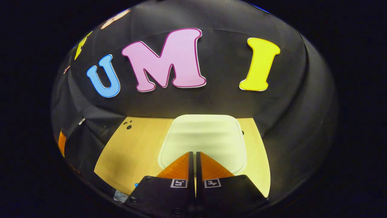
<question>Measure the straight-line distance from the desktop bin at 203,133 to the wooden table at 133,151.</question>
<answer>about 20.8 inches</answer>
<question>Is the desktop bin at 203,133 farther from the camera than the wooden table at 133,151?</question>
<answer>no</answer>
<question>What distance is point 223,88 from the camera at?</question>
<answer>about 16.4 inches</answer>
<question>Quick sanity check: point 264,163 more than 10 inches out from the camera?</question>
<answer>yes</answer>
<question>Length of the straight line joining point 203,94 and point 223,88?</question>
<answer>about 4.0 inches</answer>
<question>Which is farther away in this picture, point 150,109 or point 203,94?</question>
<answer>point 150,109</answer>
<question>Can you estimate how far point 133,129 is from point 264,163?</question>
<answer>about 36.5 inches</answer>
